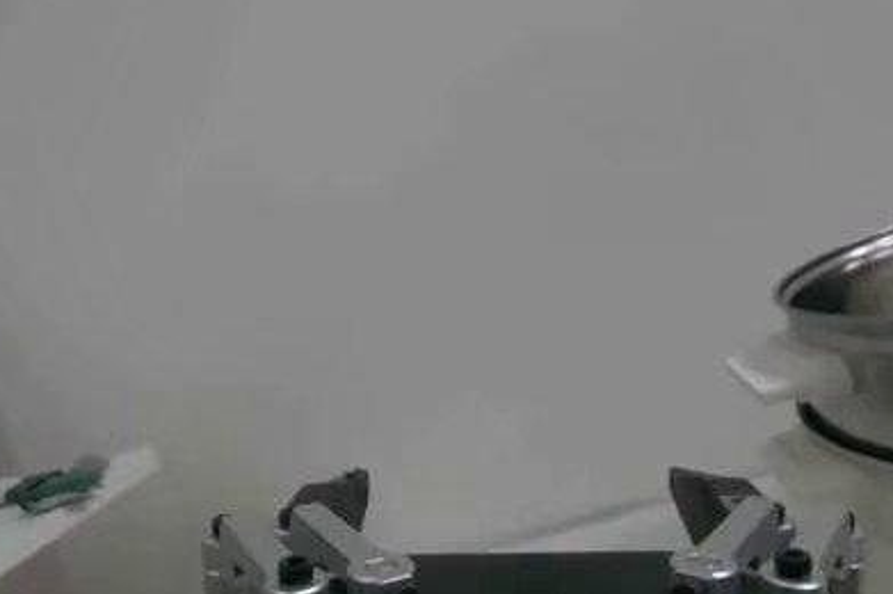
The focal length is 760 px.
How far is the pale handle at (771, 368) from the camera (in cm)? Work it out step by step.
Physical size ~ 6.1 cm
Edges: (732, 371), (843, 364)
Size in the image = sqrt((843 - 732)**2 + (371 - 364)**2) = 111 px
Depth = focal length * physical size / size in the image = 760 * 6.1 / 111 = 41.8 cm
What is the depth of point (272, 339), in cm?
75.8
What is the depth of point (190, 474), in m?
0.791
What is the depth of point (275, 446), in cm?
77.8
